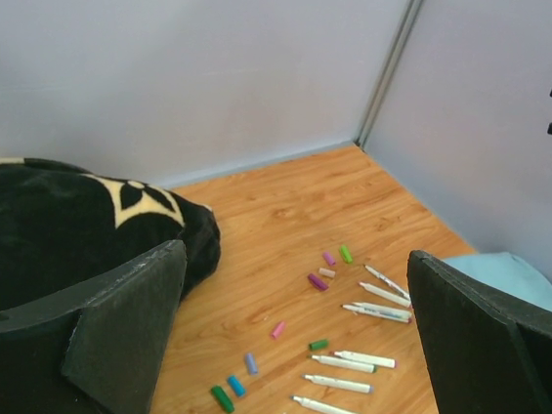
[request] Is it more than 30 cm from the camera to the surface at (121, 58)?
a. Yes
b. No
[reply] a. Yes
